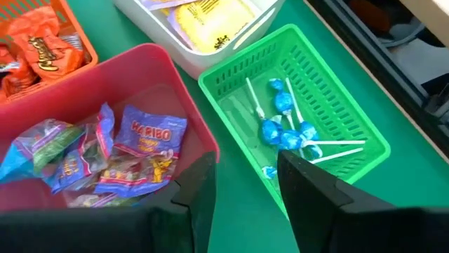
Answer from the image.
The left/right gap between the gripper fingers and the teal bin located at [283, 56] measures 54 millimeters right.
Along where the gripper points, the separation between its tips and the teal bin located at [283, 56] is 166 millimeters.
